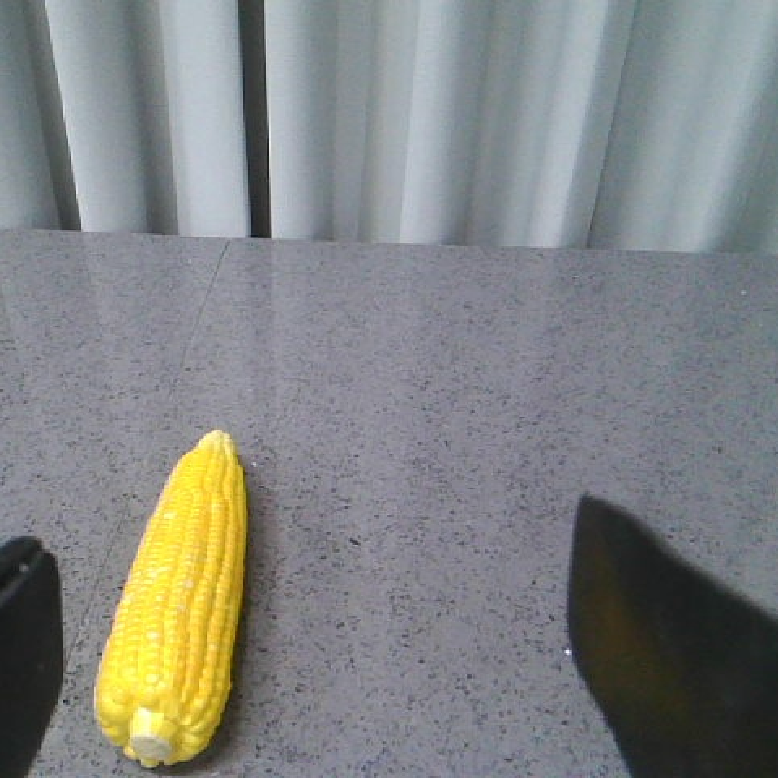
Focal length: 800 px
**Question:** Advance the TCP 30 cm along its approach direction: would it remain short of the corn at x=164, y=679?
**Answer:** nope

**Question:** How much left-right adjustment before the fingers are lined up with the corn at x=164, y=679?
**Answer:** left 0.055 m

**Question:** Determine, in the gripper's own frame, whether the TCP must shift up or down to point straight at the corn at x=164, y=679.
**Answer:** down

